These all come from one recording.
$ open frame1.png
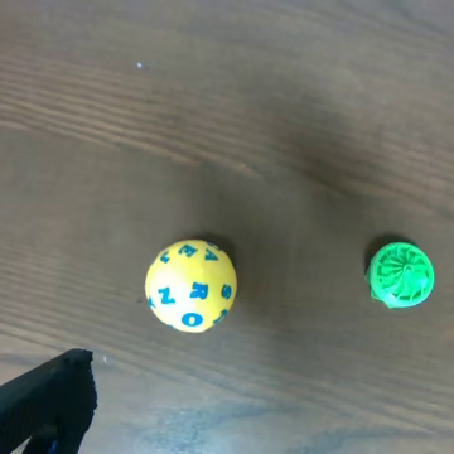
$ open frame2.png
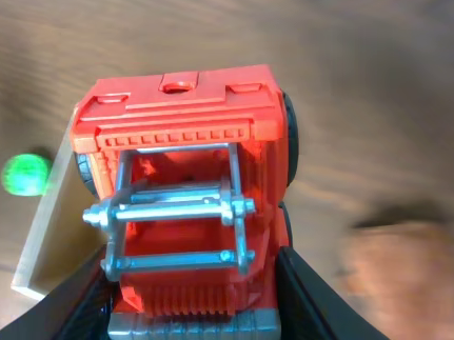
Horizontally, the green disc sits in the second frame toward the left.
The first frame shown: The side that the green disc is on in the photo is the right.
